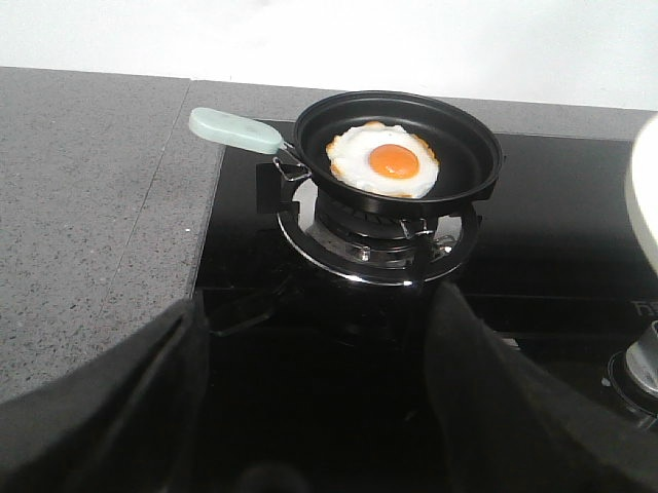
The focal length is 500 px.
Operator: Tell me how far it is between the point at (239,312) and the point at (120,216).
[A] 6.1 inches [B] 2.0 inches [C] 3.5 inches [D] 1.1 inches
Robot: A
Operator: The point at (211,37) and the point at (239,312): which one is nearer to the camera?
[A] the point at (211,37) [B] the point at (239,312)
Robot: B
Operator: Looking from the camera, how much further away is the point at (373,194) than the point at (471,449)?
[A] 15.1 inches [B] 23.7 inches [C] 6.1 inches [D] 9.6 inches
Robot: D
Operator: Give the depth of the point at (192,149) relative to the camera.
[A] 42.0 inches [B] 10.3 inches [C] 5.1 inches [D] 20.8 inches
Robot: D
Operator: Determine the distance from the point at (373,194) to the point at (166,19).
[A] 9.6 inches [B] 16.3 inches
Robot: B
